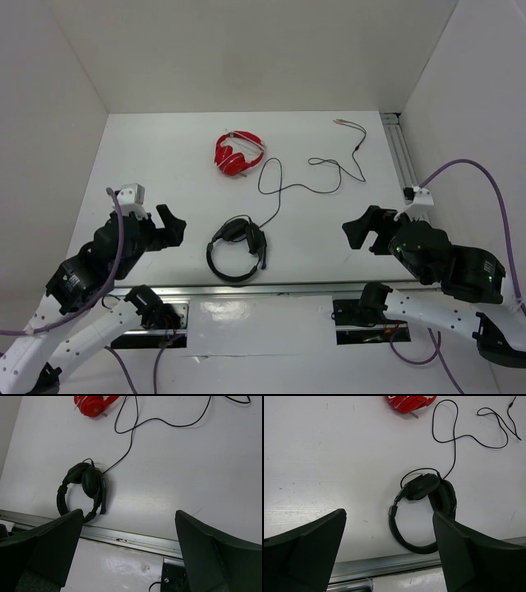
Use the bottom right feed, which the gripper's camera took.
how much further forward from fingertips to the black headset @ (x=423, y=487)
160mm
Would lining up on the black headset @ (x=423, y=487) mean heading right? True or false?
true
